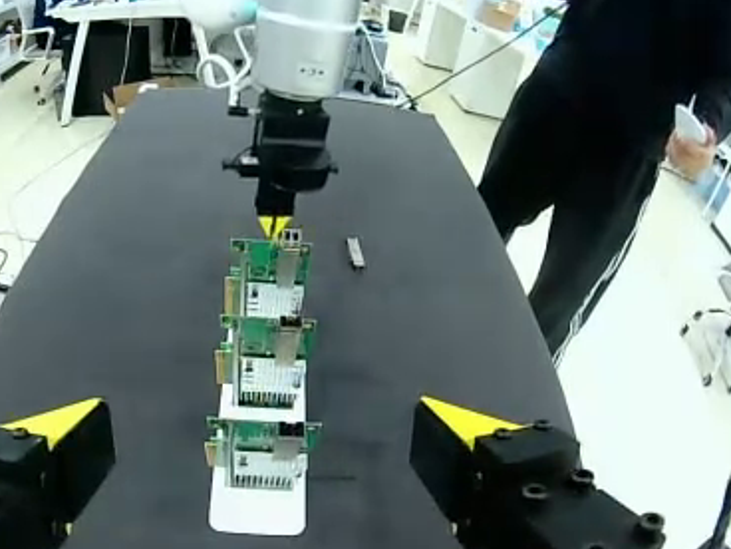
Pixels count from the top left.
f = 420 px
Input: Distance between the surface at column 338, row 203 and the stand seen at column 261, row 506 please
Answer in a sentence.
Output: It comes to 0.435 m.
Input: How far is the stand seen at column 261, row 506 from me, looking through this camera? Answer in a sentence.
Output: The camera is 0.308 m from the stand seen at column 261, row 506.
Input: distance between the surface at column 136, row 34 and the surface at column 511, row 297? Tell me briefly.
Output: 2.438 m
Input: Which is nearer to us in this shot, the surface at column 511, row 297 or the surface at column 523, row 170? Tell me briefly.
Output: Should be the surface at column 511, row 297.
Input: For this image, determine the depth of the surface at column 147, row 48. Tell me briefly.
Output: 2.036 m.
